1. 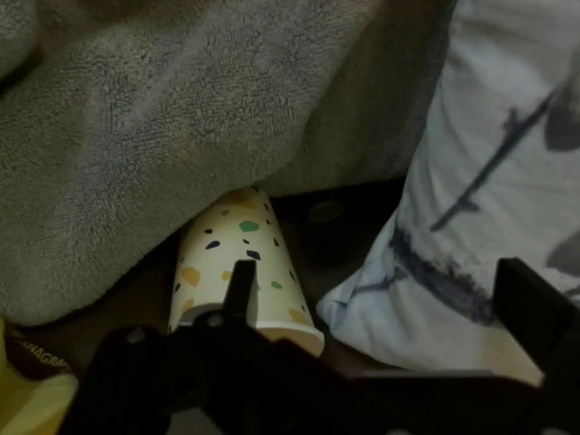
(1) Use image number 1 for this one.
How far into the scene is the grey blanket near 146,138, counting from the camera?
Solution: 7.9in
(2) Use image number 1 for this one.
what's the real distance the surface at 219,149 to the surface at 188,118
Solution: 0.8in
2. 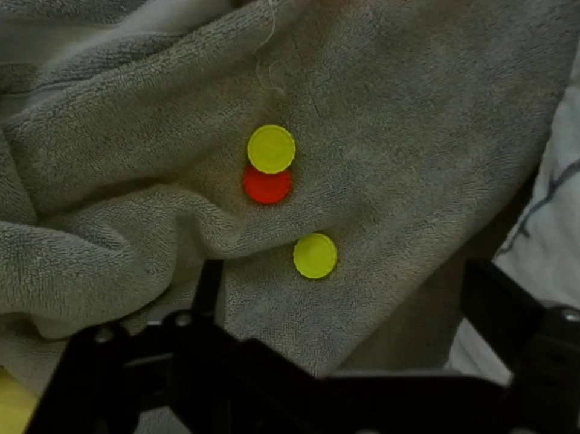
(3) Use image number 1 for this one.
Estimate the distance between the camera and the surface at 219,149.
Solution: 8.2in
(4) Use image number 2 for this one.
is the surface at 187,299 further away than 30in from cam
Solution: No
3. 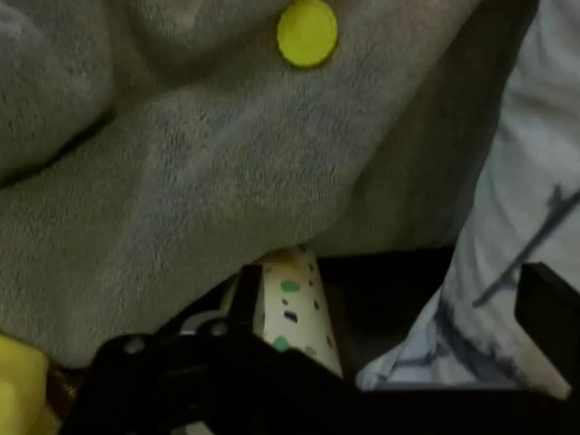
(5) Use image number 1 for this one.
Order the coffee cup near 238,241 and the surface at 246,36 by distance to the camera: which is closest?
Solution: The surface at 246,36
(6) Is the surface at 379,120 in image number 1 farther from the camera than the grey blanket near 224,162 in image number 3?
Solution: Yes
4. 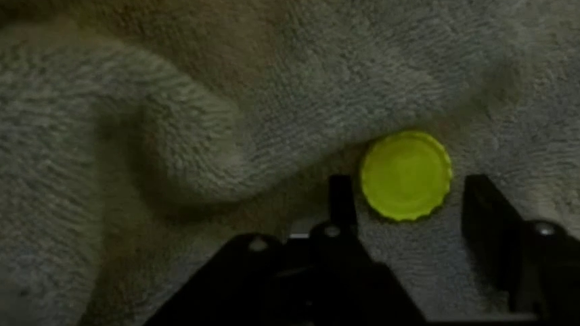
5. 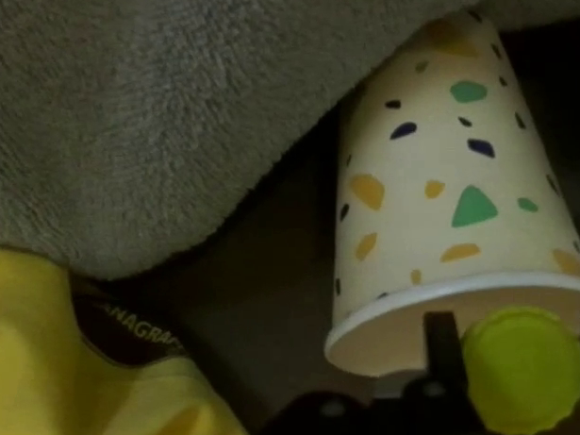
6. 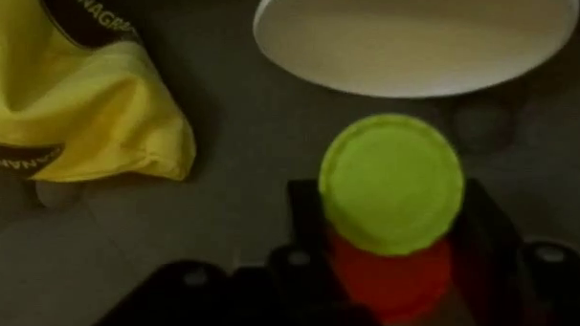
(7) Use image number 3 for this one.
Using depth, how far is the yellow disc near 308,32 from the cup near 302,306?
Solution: 5.7in
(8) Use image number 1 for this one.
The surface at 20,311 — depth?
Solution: 9.2in
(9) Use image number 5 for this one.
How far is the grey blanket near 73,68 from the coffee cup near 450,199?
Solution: 4.0in
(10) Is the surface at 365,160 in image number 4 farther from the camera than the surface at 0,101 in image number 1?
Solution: No
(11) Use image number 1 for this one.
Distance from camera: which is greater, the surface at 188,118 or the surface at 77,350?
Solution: The surface at 77,350
